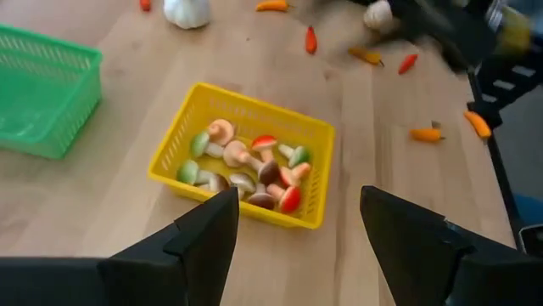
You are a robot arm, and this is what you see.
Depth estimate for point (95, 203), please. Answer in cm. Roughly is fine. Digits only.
25

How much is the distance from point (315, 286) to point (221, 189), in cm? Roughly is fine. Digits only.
13

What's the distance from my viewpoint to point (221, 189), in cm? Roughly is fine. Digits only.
26

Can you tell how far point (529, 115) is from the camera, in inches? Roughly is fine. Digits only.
70

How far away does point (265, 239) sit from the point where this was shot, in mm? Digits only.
272

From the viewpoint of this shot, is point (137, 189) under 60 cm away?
Yes.

